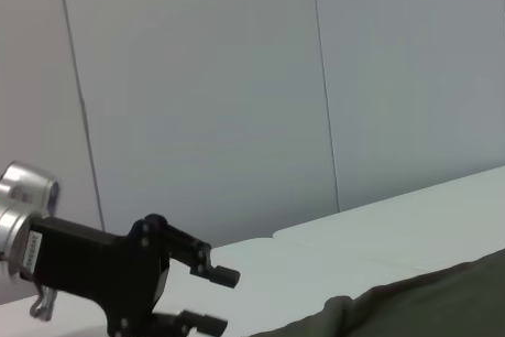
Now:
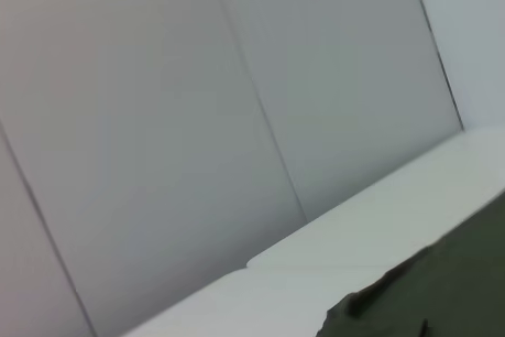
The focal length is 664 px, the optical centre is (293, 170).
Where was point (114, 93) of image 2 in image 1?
[186, 34]
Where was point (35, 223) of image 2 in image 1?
[79, 141]
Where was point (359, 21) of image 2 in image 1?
[441, 26]
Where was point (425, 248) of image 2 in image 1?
[464, 263]
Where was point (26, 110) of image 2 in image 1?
[98, 29]
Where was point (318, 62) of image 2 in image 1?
[390, 56]
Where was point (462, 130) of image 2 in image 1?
out of view
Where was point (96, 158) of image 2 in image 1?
[152, 93]
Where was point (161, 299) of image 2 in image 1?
hidden
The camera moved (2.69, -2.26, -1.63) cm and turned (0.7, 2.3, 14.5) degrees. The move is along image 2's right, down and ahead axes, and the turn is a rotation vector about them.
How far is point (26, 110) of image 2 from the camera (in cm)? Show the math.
Same point in image 1: (98, 29)
Lens distortion: small
Corrected for the turn = (98, 29) rotated by (-0.7, -2.3, -14.5) degrees = (41, 93)
Disparity in y = 93 − 110 = -17 px
Pixels from centre = 93 − 170 = -77 px
Depth = (focal length × move down − pixels from centre × move ahead) / disparity = (664 × (-2.26) − (-77) × (-1.63)) / (-17) = (-1500.64 − 125.51) / (-17) = -1626.15 / (-17) = 95.7 cm
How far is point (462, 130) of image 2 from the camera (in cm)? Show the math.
Same point in image 1: out of view, so can't triangulate
Estimated depth ≈ 136.2 cm
